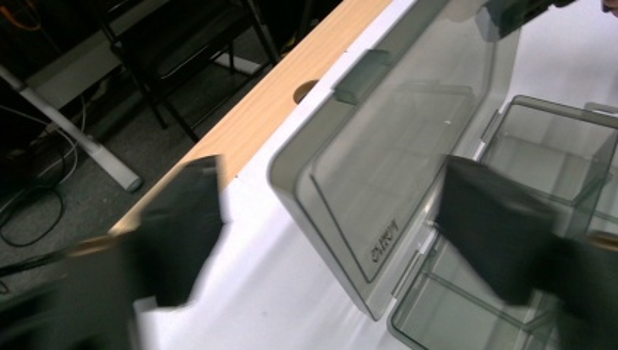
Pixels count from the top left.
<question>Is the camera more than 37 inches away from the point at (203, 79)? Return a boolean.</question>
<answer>true</answer>
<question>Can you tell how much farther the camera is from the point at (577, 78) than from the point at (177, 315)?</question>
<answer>about 1.6 inches</answer>
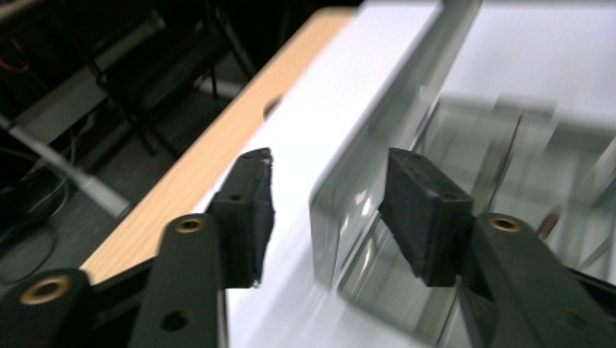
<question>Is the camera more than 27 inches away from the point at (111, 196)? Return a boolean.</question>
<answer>true</answer>
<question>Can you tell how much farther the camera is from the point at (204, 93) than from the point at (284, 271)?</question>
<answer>about 56.5 inches</answer>
